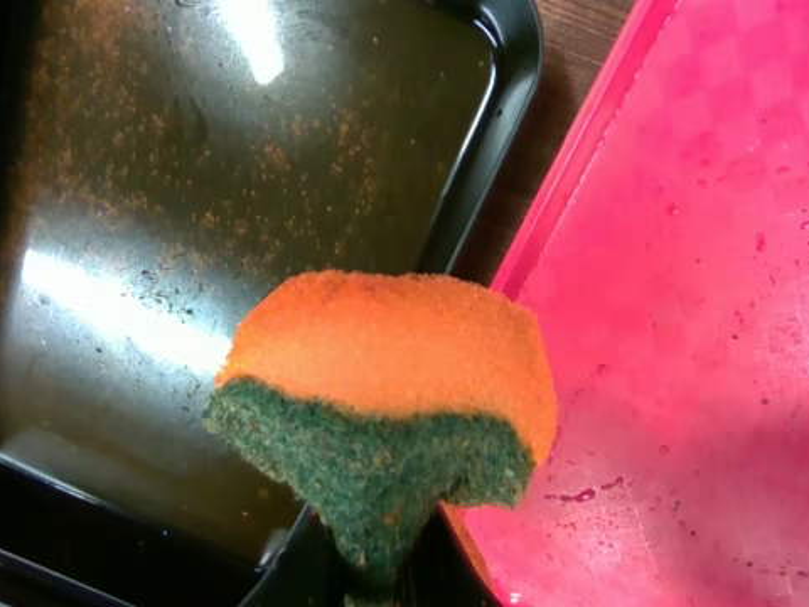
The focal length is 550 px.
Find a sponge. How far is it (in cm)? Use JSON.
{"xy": [385, 398], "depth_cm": 6.8}
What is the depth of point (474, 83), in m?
0.185
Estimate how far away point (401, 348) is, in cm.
7.0
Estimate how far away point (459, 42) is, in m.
0.182
